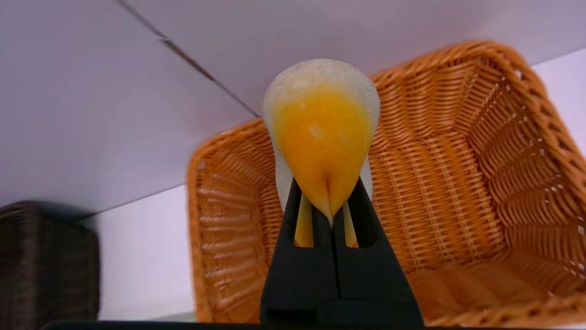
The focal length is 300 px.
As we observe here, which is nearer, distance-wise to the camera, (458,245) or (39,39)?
(39,39)

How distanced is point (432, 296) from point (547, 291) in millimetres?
68

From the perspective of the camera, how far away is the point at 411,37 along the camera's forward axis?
21.5 cm

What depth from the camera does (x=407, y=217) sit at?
283 mm

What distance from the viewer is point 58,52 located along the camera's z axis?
0.170 metres

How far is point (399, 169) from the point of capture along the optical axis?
0.297 meters

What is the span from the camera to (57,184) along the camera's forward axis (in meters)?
0.334

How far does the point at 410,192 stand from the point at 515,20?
159 millimetres

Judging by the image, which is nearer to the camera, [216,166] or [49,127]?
[49,127]

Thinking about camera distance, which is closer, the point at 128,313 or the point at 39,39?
the point at 39,39

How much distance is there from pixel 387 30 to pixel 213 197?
0.700ft

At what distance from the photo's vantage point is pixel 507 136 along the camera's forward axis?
231mm

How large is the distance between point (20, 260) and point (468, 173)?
0.491 meters

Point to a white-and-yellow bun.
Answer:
(322, 133)

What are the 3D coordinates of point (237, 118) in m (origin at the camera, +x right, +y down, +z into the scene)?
(-0.053, -0.045, 0.273)

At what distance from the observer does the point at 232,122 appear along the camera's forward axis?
0.277 m

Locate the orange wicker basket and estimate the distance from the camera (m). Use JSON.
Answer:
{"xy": [439, 197], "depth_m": 0.276}

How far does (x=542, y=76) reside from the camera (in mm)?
284

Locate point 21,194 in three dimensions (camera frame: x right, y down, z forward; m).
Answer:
(-0.313, 0.031, 0.337)
